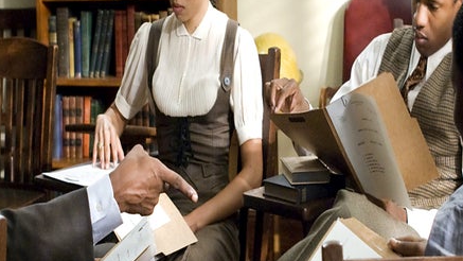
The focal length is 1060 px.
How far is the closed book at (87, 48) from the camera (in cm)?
487.5
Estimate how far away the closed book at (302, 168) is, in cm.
272.5
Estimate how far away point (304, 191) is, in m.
2.701
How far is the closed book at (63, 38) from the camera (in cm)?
487.5
